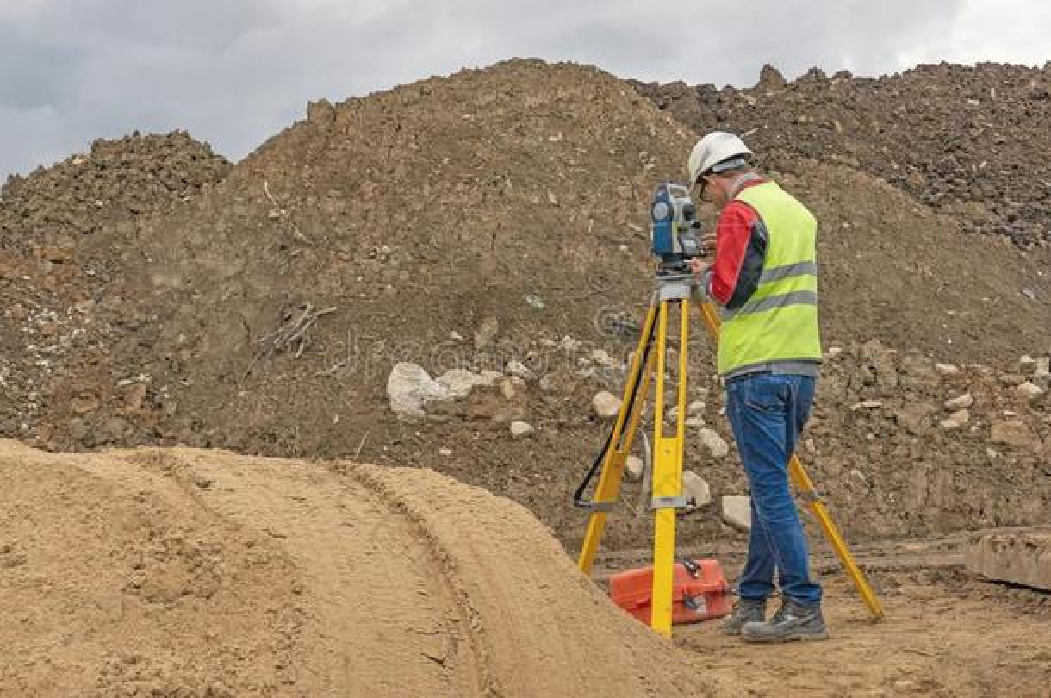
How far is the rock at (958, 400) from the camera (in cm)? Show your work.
Edges: (945, 408), (972, 397)
Physical span ≈ 22.7 cm
Span in the image = √((972 - 945)² + (408 - 397)²) = 29 px
Focal length ≈ 1410 px
Distance = focal length · physical span / span in the image = 1410 · 22.7 / 29 = 1103.7 cm
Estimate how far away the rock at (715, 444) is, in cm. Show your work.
Edges: (701, 428), (724, 457)
Physical span ≈ 26.4 cm
Span in the image = √((724 - 701)² + (457 - 428)²) = 37 px
Distance = focal length · physical span / span in the image = 1410 · 26.4 / 37 = 1006.1 cm
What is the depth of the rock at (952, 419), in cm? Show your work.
Edges: (940, 428), (970, 412)
Physical span ≈ 25.4 cm
Span in the image = √((970 - 940)² + (428 - 412)²) = 34 px
Distance = focal length · physical span / span in the image = 1410 · 25.4 / 34 = 1053.4 cm
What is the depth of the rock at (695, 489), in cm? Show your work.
Edges: (695, 472), (695, 508)
Physical span ≈ 24.4 cm
Span in the image = 508 - 472 = 36 px
Distance = focal length · physical span / span in the image = 1410 · 24.4 / 36 = 955.7 cm
